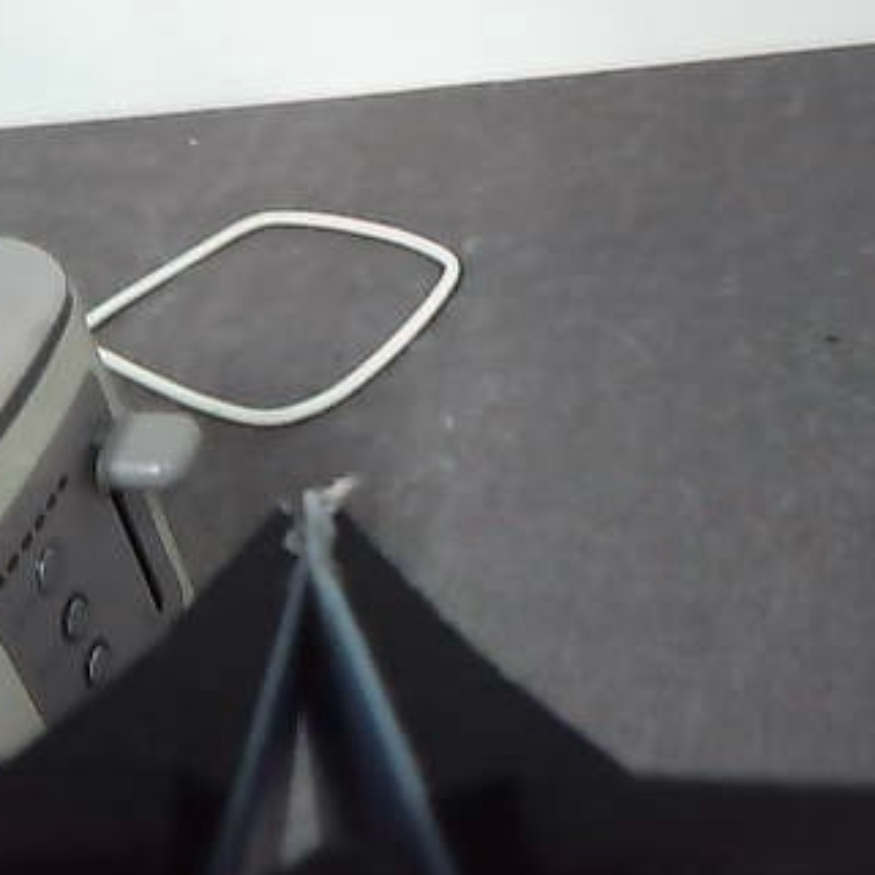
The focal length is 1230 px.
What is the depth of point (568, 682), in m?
0.428
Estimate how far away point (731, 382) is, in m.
0.531
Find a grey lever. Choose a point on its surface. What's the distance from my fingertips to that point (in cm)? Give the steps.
Where the fingertips would meet: pixel (329, 530), depth: about 13.4 cm
Grey lever: pixel (148, 445), depth: about 36.4 cm
Ahead = object depth - fingertip depth = 36.4 - 13.4 = 23.0 cm
Right of the fingertips: about -5.4 cm
Down from the fingertips: about 1.9 cm
Distance = sqrt(ahead^2 + right^2 + down^2) = sqrt(23.0^2 + (-5.4)^2 + 1.9^2) = 23.7 cm
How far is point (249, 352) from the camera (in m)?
0.623
